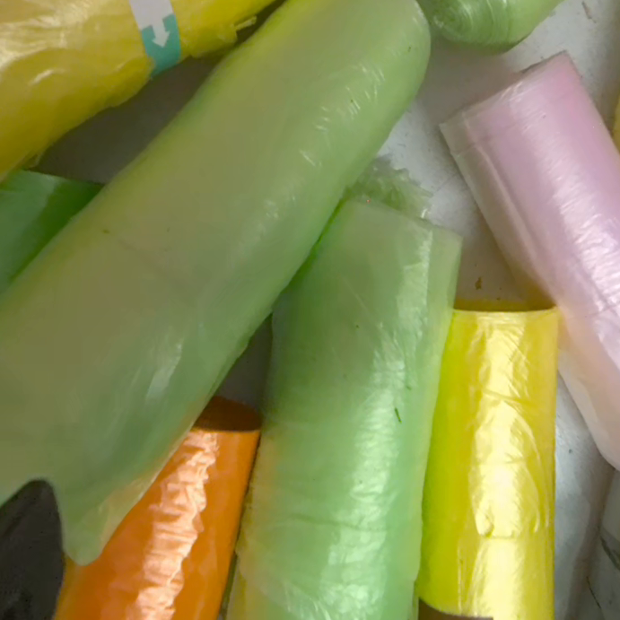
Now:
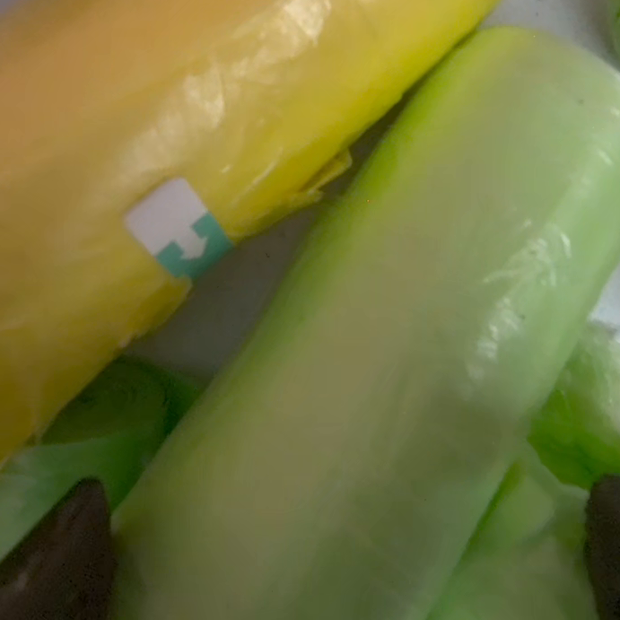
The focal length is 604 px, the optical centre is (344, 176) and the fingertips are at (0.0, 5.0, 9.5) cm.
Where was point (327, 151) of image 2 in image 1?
[243, 6]
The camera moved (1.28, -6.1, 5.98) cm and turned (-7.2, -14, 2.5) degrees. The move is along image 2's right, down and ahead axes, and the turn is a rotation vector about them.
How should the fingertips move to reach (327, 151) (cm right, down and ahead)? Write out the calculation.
Same point in image 1: (243, 6)
Lens distortion: small, but non-square pixels can throw off triangulation
Depth by eye ≈ 10.1 cm
Right of the camera = (x − centre x) × depth / focal length = (327 − 344) × 10.1 / 604 = -0.3 cm
Down from the camera = (y − centre y) × depth / focal length = (151 − 176) × 10.1 / 604 = -0.4 cm
From the fingertips = (right, down, depth) − fingertips = (-0.3, -0.4, 10.1) − (0.0, 5.0, 9.5) = (-0.3, -5.4, 0.6) cm
Would closing now pinch that exact spot? no
